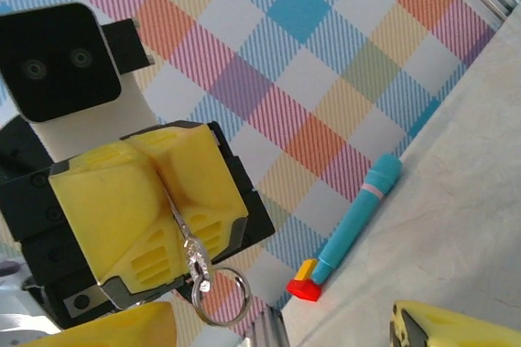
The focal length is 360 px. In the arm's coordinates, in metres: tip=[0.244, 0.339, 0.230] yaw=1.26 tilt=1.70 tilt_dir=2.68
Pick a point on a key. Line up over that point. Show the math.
Key: pixel (190, 254)
Spot straight below the gripper: (281, 319)
Offset right in the image ≈ -0.007 m
Offset up in the image ≈ 0.012 m
Image right, in the arm's axes = (cos(yaw), sin(yaw)) = (cos(1.26), sin(1.26)) = (0.306, 0.952)
Image up, in the arm's axes = (-sin(yaw), cos(yaw)) = (-0.952, 0.306)
Move = offset right × image right + offset up × image up = -0.007 × (0.306, 0.952) + 0.012 × (-0.952, 0.306) = (-0.014, -0.003) m
Target = tip + move = (0.244, 0.339) + (-0.014, -0.003) = (0.230, 0.336) m
Length of the move = √((-0.014)² + (-0.003)²) = 0.014 m
Lined up to begin with (within 0.02 m)? 0.014 < 0.02, so yes
